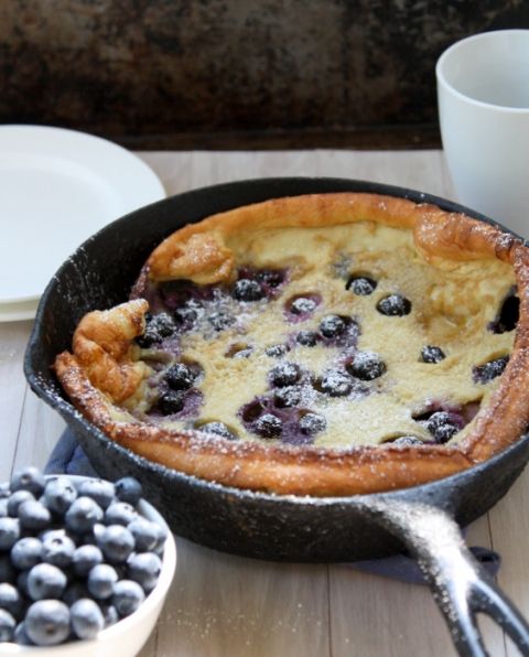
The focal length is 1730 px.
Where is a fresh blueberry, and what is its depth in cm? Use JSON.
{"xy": [47, 622], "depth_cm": 65.7}
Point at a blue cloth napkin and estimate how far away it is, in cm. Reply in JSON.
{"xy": [381, 568], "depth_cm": 75.9}
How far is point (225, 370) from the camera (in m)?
0.815
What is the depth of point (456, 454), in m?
0.731
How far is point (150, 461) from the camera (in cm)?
73.6
